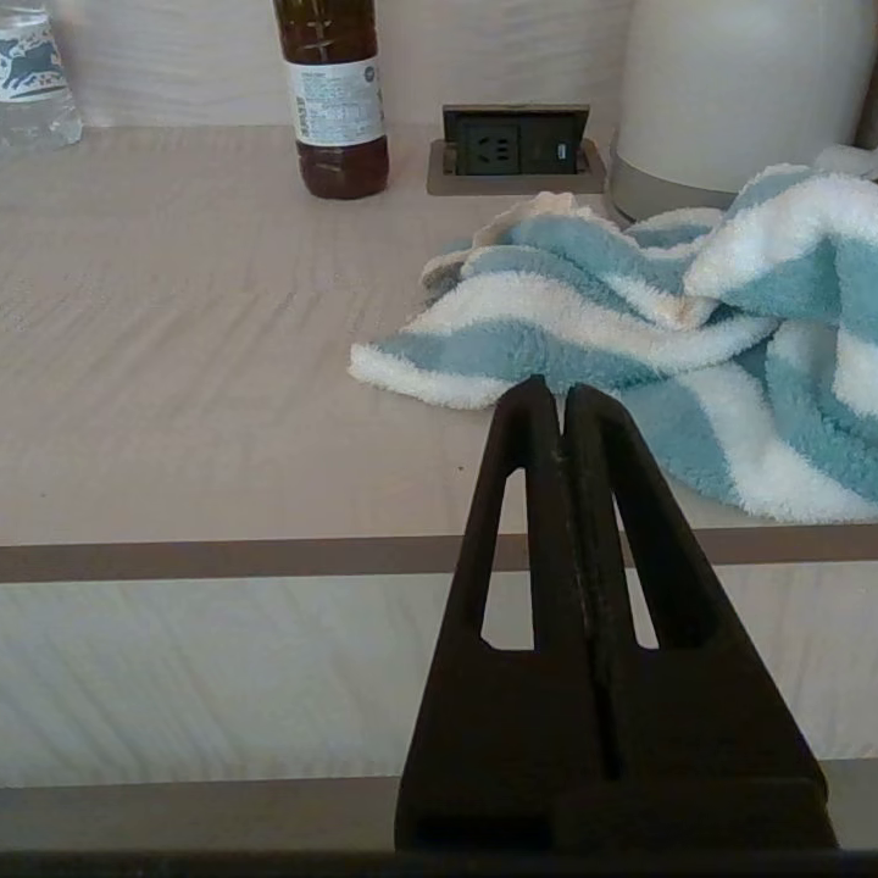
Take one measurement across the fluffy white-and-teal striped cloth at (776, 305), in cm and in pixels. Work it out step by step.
Physical span ~ 12.3 cm
Opposite edges: (712, 496), (821, 173)
Apparent span = sqrt((821 - 712)**2 + (496 - 173)**2) = 341 px
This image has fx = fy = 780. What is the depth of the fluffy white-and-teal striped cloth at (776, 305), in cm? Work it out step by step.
Distance from the camera = focal length * physical span / apparent span = 780 * 12.3 / 341 = 28.1 cm
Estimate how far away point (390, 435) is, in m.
0.344
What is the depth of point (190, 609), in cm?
30.9
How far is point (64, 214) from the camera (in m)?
0.542
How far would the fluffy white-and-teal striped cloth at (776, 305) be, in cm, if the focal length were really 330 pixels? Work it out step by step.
Distance from the camera = focal length * physical span / apparent span = 330 * 12.3 / 341 = 11.9 cm
